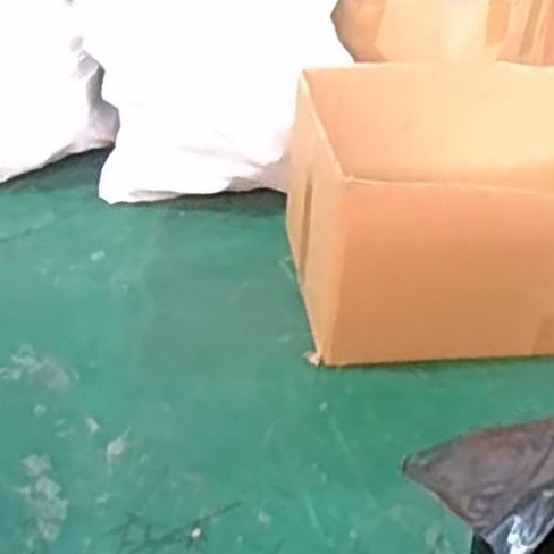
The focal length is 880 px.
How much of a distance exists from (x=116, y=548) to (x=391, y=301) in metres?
0.508

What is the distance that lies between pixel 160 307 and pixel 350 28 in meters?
0.700

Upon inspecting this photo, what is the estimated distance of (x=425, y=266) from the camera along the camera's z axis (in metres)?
1.273

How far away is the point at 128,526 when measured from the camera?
3.562ft

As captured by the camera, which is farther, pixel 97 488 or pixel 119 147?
pixel 119 147

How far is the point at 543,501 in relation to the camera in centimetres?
69.3

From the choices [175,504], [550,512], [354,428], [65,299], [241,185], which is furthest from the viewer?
[241,185]

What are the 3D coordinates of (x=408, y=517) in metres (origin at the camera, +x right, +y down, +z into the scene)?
(0.162, 0.295, 1.126)

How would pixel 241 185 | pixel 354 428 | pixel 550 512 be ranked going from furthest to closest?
1. pixel 241 185
2. pixel 354 428
3. pixel 550 512

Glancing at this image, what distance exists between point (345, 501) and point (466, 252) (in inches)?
15.28

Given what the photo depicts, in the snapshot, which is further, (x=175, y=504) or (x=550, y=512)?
(x=175, y=504)

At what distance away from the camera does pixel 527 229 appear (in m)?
1.246

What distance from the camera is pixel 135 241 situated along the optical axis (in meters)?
1.579

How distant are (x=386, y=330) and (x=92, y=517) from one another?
49.0 cm

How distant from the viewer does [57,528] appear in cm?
107.7

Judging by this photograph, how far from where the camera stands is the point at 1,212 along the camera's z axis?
163.1 centimetres

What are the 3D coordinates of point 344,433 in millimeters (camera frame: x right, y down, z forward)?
(92, 210, 1225)

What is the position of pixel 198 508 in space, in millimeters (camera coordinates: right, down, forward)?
(-97, 281, 1114)

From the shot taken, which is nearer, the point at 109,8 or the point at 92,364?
the point at 92,364

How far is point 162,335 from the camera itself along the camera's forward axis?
1.400 meters

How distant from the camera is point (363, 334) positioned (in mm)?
1310

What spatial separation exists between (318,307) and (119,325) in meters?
0.326

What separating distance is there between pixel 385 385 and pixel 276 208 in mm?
492
